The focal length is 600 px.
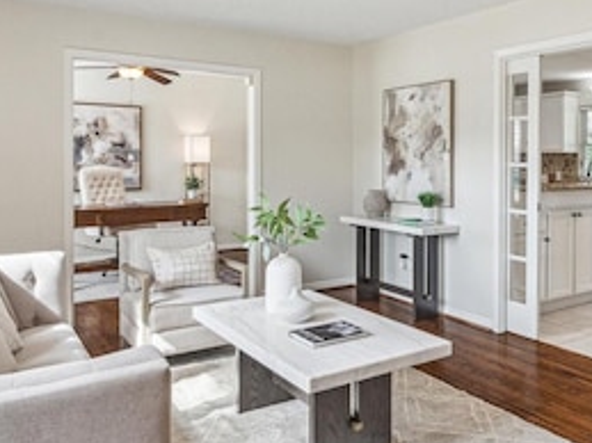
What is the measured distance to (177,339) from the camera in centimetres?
393

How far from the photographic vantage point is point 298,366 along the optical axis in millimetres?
2457

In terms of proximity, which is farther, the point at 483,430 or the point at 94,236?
the point at 94,236

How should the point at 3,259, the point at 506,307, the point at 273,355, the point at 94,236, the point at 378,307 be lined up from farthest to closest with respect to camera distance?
the point at 94,236
the point at 378,307
the point at 506,307
the point at 3,259
the point at 273,355

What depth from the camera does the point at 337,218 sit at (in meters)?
6.12

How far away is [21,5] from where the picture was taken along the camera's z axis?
15.6ft

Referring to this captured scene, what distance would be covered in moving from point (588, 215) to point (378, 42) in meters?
2.56

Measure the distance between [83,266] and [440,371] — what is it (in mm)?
4578

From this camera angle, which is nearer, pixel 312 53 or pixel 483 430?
pixel 483 430

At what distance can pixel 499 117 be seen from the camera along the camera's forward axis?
4.26 m

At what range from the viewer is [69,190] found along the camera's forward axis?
4943 millimetres

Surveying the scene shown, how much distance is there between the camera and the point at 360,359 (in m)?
2.48

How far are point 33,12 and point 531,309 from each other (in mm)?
4227

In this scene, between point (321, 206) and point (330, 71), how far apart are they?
133 centimetres

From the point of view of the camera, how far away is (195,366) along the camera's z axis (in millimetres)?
3956

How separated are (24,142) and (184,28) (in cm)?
149

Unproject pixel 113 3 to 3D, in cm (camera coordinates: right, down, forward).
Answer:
(-128, -162, 468)

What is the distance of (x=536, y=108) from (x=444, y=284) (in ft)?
5.58

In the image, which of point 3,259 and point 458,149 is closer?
point 3,259

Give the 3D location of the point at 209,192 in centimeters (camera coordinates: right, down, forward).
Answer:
(-105, -40, 834)

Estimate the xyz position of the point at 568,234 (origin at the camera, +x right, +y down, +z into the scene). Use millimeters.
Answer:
(2319, 112, 4801)

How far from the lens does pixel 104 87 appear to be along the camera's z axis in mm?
7922

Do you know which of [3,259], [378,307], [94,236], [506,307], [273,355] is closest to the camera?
[273,355]
